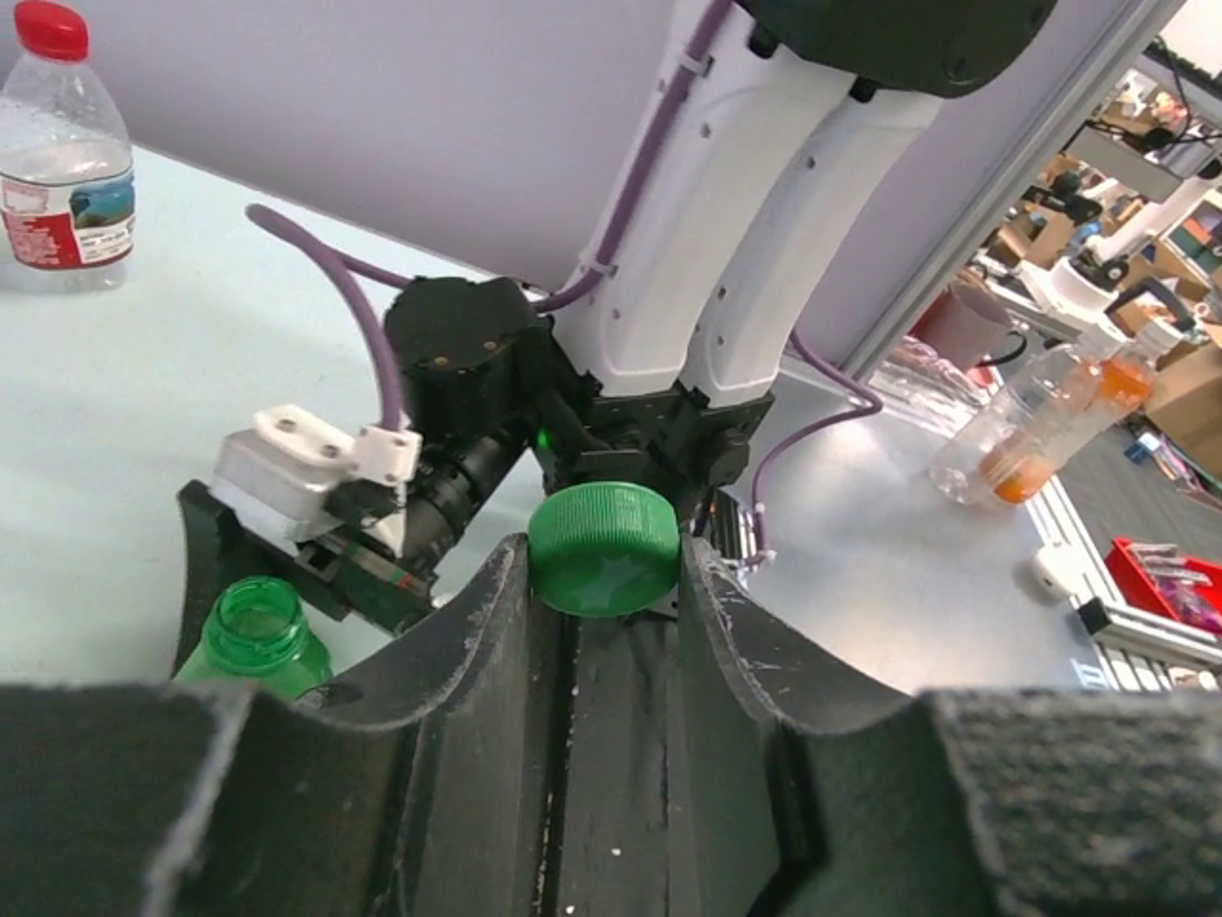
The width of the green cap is 27 millimeters.
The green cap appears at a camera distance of 132 millimeters.
